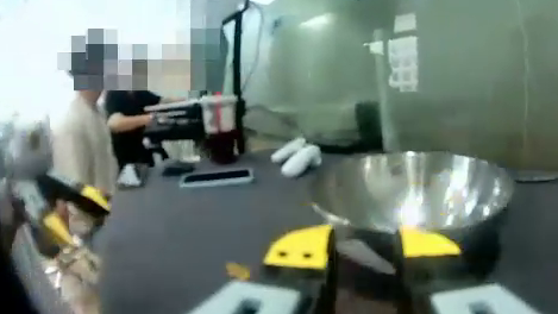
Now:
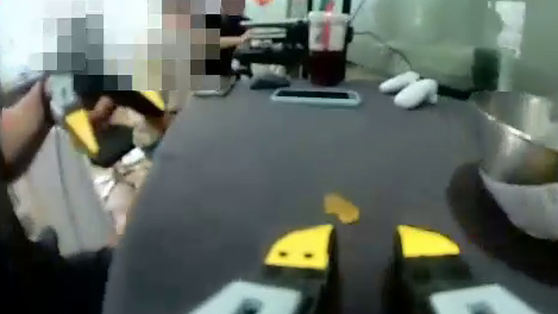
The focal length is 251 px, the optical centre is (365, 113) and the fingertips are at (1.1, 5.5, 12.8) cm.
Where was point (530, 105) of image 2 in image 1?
[368, 167]
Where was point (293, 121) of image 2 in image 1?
[198, 206]
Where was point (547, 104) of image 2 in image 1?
[385, 160]
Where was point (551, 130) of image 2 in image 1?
[395, 183]
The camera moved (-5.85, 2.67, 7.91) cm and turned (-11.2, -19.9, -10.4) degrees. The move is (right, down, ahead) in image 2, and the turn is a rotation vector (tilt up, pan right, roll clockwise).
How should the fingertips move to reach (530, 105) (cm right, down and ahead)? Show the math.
In image 1: (368, 167)
Lens distortion: too large to triangulate
Depth by eye: about 21.1 cm
Right of the camera: about 16.4 cm
Down from the camera: about -0.8 cm
Offset = (right, down, depth) - fingertips = (16.4, -0.8, 21.1) - (1.1, 5.5, 12.8) = (15.3, -6.3, 8.3) cm
Between the fingers? no
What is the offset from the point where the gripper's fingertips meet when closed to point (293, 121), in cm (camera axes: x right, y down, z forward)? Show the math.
In image 1: (198, 206)
Lens distortion: too large to triangulate
Depth by eye: about 35.1 cm
Right of the camera: about -10.4 cm
Down from the camera: about 1.2 cm
Offset = (right, down, depth) - fingertips = (-10.4, 1.2, 35.1) - (1.1, 5.5, 12.8) = (-11.5, -4.3, 22.3) cm
Between the fingers? no
